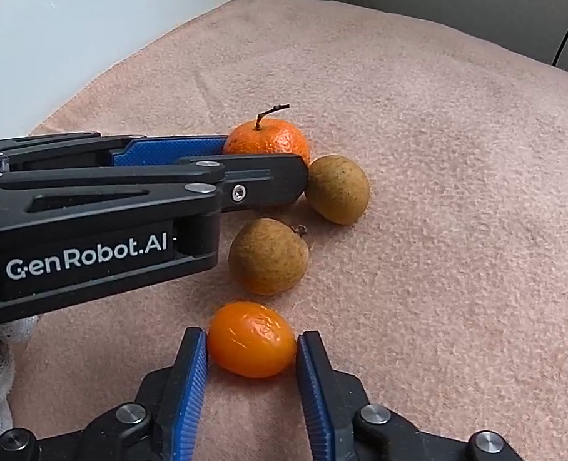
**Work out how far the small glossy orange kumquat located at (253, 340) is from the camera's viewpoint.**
about 4.4 inches

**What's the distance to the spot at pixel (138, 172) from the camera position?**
about 3.5 inches

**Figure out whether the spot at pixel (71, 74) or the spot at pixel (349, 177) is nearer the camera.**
the spot at pixel (349, 177)

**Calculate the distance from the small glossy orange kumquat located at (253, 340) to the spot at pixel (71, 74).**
about 9.4 inches

